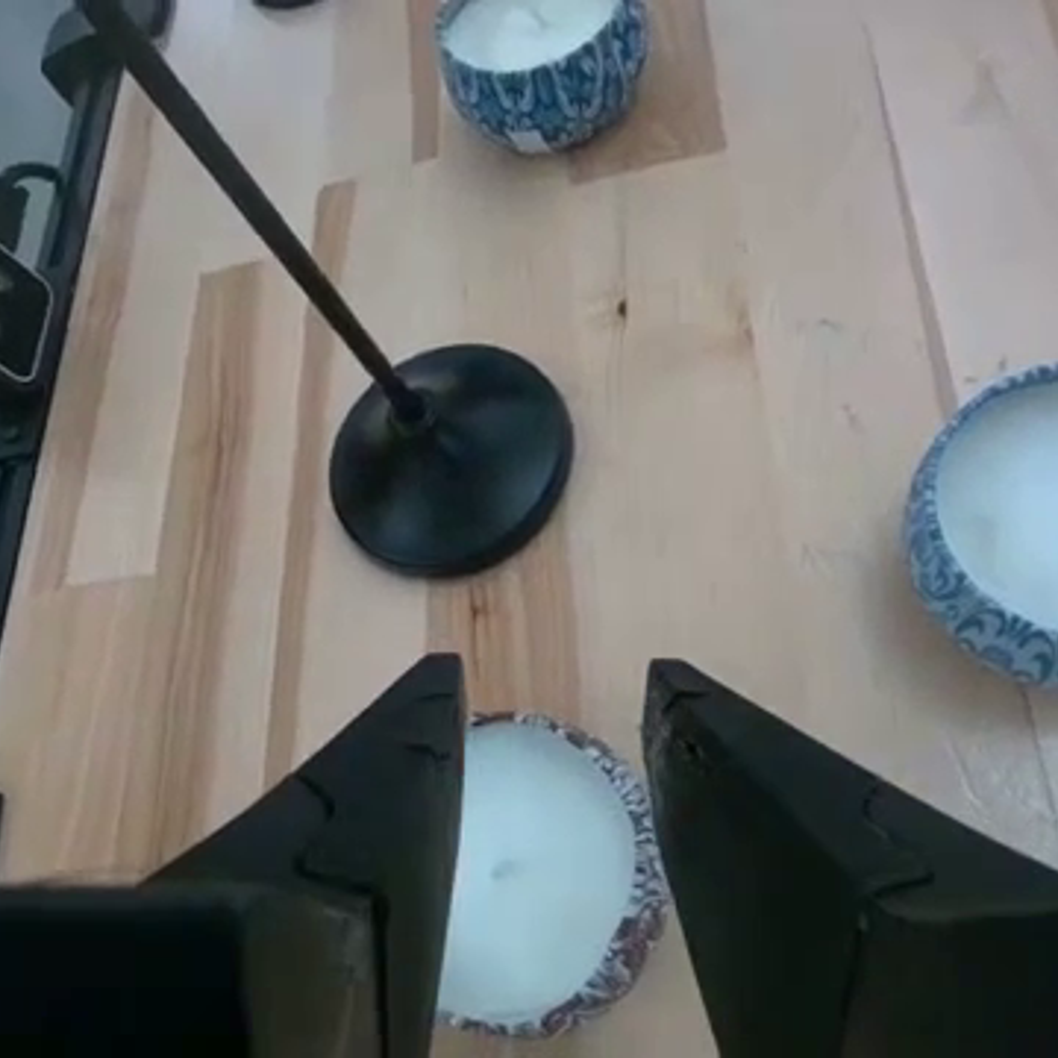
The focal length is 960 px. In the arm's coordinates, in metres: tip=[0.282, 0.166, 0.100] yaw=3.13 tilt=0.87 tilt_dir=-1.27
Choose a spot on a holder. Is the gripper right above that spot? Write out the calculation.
Holder: at (451, 456)
Where the gripper would land: (693, 839)
Gap right in the picture ≈ -0.051 m
Gap up in the picture ≈ 0.096 m
Picture right, in the arm's axes = (cos(yaw), sin(yaw)) = (cos(3.13), sin(3.13)) = (-1.000, 0.012)
Picture up, in the arm's axes = (-sin(yaw), cos(yaw)) = (-0.012, -1.000)
Move = gap right × picture right + gap up × picture up = -0.051 × (-1.000, 0.012) + 0.096 × (-0.012, -1.000) = (0.050, -0.097) m
Goal = tip + move = (0.282, 0.166) + (0.050, -0.097) = (0.332, 0.069) m
Length of the move = √(0.050² + (-0.097)²) = 0.109 m
Lined up (within 0.02 m)? 0.109 ≥ 0.02, so no
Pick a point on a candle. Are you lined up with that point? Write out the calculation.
Candle: at (536, 853)
Where the gripper would land: (693, 839)
Gap right in the picture ≈ -0.027 m
Gap up in the picture ≈ -0.006 m
Picture right, in the arm's axes = (cos(yaw), sin(yaw)) = (cos(3.13), sin(3.13)) = (-1.000, 0.012)
Picture up, in the arm's axes = (-sin(yaw), cos(yaw)) = (-0.012, -1.000)
Move = gap right × picture right + gap up × picture up = -0.027 × (-1.000, 0.012) + (-0.006) × (-0.012, -1.000) = (0.027, 0.006) m
Goal = tip + move = (0.282, 0.166) + (0.027, 0.006) = (0.309, 0.172) m
Length of the move = √(0.027² + 0.006²) = 0.028 m
Lined up (within 0.02 m)? 0.028 ≥ 0.02, so no
